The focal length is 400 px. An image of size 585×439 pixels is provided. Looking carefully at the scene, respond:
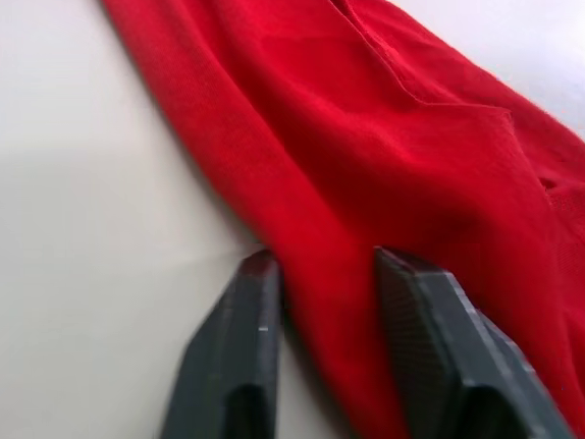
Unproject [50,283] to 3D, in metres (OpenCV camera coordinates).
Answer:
(-0.055, 0.015, 0.089)

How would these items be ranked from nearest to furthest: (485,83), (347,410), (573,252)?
(347,410) → (573,252) → (485,83)

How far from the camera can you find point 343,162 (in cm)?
10.6

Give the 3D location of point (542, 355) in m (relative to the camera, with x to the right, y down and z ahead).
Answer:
(0.050, 0.027, 0.080)

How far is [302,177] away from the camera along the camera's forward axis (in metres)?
0.106

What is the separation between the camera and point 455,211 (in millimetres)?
94

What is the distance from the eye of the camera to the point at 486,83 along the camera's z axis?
0.519 ft

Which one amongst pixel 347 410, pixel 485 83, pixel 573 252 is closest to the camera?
pixel 347 410

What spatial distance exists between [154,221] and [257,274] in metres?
0.042

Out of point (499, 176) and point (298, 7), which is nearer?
point (499, 176)

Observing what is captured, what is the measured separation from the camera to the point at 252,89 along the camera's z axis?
0.423 feet

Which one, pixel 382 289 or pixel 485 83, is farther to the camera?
pixel 485 83

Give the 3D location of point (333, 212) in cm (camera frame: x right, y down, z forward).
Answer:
(1.0, -0.2, 10.3)

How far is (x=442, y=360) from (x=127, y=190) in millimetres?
87

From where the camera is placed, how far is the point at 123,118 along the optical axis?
125 mm

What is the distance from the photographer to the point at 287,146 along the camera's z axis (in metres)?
0.114

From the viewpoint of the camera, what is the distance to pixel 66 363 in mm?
80

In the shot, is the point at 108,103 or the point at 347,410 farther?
the point at 108,103

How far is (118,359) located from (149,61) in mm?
96

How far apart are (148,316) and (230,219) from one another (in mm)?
32

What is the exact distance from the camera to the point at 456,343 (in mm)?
61

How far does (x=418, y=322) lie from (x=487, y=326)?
11 mm
